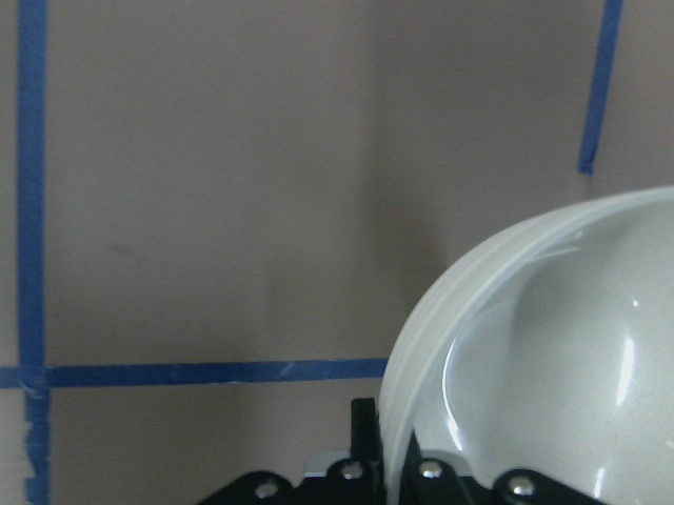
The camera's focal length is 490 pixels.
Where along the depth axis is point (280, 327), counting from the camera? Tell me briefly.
Roughly 0.220 metres from the viewpoint.
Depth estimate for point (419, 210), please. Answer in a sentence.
The depth is 0.224 metres.
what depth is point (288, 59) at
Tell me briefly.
0.200 metres from the camera.
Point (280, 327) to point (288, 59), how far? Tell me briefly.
Straight line: 0.115 metres.
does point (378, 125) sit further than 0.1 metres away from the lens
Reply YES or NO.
YES
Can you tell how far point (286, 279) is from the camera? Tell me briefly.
0.216 metres from the camera.
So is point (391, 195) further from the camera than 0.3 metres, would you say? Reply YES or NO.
NO
